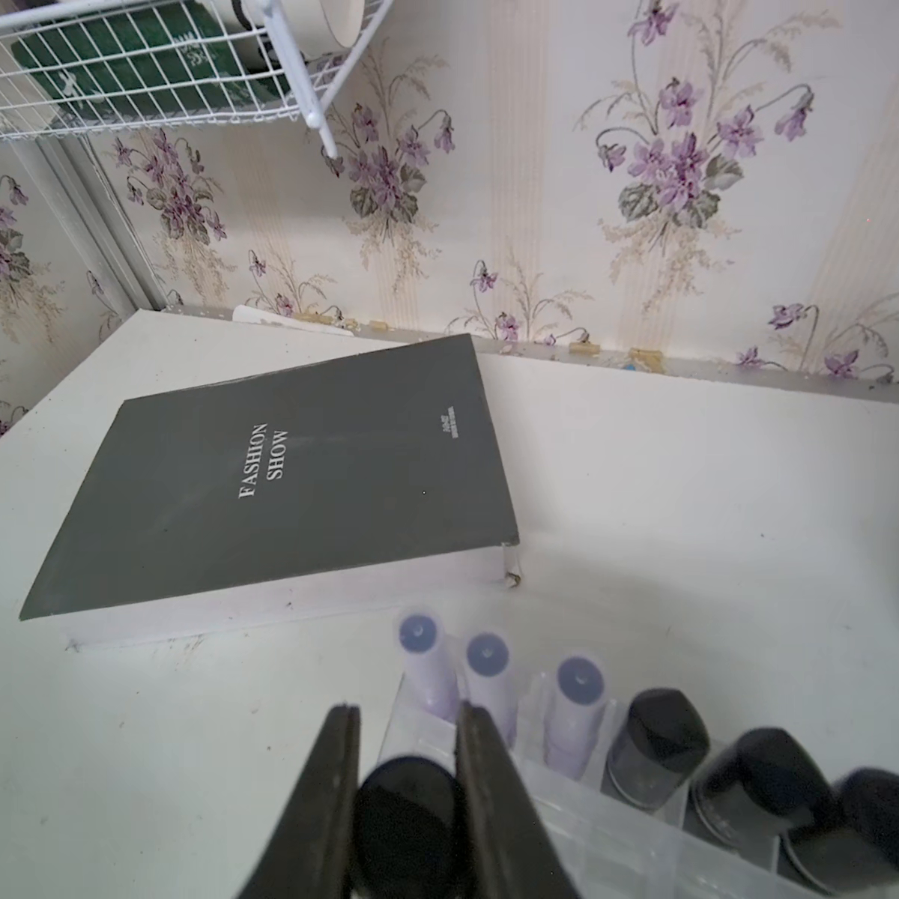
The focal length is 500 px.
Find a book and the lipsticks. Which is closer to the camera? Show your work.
Book: pixel (283, 499), depth: about 29.4 cm
Lipsticks: pixel (579, 701), depth: about 13.9 cm
Comparison: 13.9 < 29.4
Answer: lipsticks
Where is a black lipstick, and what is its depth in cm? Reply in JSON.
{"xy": [403, 817], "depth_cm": 7.4}
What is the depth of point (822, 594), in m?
0.250
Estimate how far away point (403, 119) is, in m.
0.370
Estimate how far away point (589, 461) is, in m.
0.326
